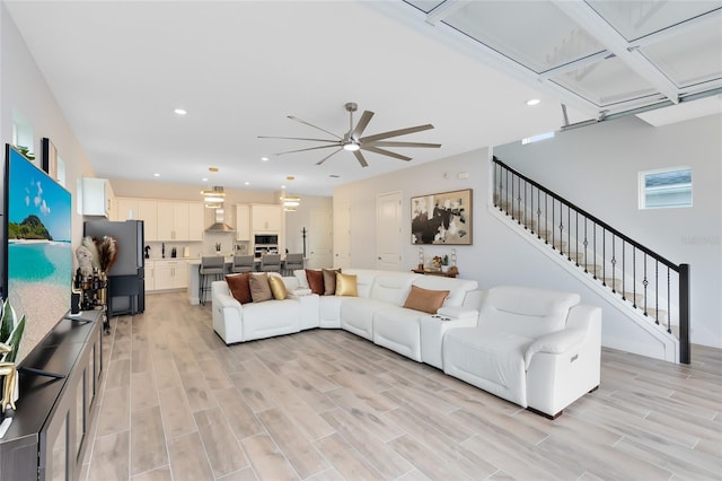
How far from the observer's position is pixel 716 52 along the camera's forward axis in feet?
8.29

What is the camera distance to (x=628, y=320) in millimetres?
4004

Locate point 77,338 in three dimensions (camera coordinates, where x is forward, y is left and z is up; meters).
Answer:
(2.33, 1.98, -0.68)

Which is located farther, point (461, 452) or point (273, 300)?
point (273, 300)

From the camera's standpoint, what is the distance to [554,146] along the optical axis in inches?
226

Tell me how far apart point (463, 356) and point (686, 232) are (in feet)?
12.2

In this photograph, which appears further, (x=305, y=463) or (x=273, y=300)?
(x=273, y=300)

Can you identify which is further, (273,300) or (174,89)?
(273,300)

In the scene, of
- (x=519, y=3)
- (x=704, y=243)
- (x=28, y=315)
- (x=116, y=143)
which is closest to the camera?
(x=28, y=315)

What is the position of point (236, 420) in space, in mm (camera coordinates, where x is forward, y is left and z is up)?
(2473, 925, -1336)

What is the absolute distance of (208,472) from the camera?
1.92 meters

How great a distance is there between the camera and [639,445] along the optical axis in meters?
2.16

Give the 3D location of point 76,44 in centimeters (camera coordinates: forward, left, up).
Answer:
(251, 215, 147)

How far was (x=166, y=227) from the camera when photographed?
847cm

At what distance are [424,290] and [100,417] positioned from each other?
325 centimetres

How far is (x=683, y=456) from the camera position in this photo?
6.75 ft

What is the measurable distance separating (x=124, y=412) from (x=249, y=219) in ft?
24.1

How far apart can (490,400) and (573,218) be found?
4064 mm

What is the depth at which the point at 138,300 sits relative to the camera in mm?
6031

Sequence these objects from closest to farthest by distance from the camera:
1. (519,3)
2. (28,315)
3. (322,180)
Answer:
(28,315)
(519,3)
(322,180)

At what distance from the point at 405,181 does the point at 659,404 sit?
5.15 metres

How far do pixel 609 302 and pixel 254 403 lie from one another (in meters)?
4.27

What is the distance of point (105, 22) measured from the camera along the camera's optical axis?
226cm
